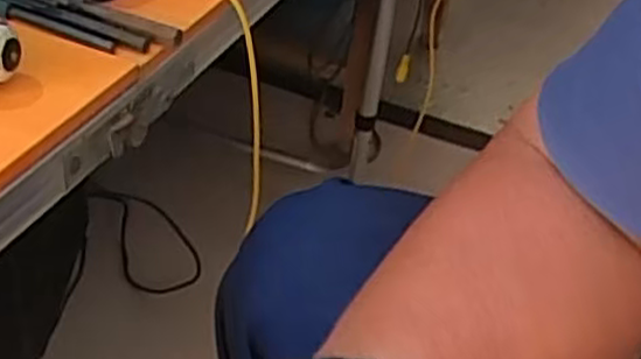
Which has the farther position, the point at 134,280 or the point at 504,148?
the point at 134,280

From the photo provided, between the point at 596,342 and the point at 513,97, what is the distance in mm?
1150

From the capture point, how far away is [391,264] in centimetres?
33.3

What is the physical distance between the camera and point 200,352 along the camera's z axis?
3.305 ft

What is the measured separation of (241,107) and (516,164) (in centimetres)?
110.8

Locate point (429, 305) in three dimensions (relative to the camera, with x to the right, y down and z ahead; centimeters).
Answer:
(3.7, 4.4, 30.5)

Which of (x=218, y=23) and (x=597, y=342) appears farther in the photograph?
(x=218, y=23)

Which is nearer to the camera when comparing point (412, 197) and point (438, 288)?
point (438, 288)

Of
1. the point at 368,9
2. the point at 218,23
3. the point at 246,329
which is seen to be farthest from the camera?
the point at 368,9

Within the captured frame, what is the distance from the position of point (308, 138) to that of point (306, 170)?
13.5 cm

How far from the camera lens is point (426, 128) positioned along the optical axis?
51.82 inches

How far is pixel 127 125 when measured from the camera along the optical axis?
436mm

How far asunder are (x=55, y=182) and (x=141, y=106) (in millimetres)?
70

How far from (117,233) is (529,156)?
2.560 ft

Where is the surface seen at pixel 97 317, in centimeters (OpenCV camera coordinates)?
(-26.3, 16.4, 99.3)

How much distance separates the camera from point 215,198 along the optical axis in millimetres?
1124

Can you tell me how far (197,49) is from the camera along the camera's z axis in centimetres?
50.8

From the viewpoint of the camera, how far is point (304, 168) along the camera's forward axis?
3.805 ft

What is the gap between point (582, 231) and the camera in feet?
1.053

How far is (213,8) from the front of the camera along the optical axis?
0.496m

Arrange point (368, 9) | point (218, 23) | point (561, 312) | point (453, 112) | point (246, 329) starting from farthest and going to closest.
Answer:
point (453, 112) → point (368, 9) → point (218, 23) → point (246, 329) → point (561, 312)

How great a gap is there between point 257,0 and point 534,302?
33.4cm

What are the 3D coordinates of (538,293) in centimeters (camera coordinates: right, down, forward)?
(7.3, 3.9, 30.7)
